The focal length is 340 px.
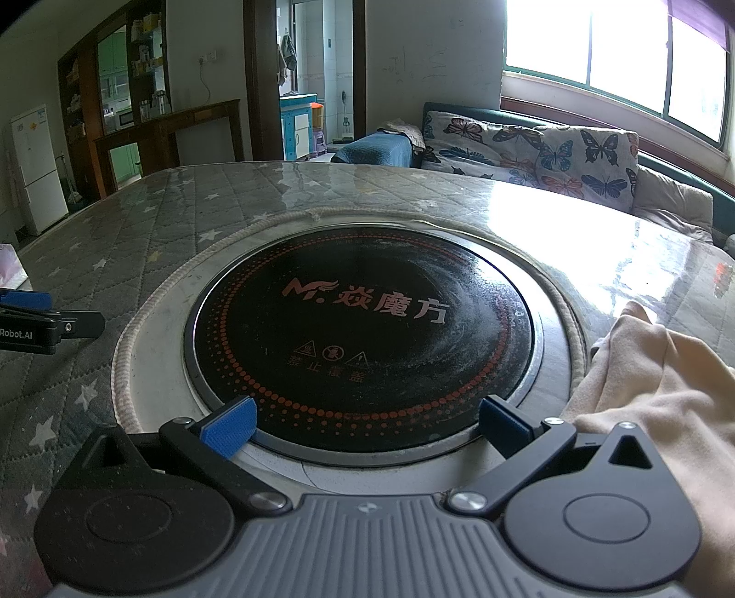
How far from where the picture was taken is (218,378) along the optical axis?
0.168 metres

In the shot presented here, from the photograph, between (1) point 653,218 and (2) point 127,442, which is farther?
(1) point 653,218

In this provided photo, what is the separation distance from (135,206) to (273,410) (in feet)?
1.514

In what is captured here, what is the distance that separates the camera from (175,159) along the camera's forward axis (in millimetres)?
2092

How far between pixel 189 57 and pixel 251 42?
2.051 ft

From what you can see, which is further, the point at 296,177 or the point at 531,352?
the point at 296,177

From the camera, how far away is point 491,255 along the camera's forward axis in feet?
0.882

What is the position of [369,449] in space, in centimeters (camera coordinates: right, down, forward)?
(0.0, 5.5, 13.8)

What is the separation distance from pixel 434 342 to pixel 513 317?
60 mm

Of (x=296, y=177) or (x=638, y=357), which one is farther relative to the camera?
(x=296, y=177)

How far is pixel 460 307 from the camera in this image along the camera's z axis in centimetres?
21.5

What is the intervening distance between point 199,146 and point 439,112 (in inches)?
70.77

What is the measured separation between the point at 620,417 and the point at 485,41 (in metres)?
2.017

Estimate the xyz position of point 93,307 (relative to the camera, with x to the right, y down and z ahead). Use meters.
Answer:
(-0.229, -0.011, 0.215)

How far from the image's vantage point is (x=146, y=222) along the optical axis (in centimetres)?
35.0

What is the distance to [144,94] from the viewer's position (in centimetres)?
218.3

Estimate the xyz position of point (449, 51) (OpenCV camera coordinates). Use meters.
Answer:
(0.434, -1.454, 1.399)

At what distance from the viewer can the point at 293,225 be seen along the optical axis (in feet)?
1.043

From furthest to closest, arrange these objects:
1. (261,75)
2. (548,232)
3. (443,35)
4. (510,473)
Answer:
(261,75) > (443,35) > (548,232) > (510,473)

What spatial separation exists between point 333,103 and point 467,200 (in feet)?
14.031

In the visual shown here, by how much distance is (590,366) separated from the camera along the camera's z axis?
169 mm

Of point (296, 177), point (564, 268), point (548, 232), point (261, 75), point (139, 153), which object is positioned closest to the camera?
point (564, 268)

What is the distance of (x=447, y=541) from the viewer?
46mm
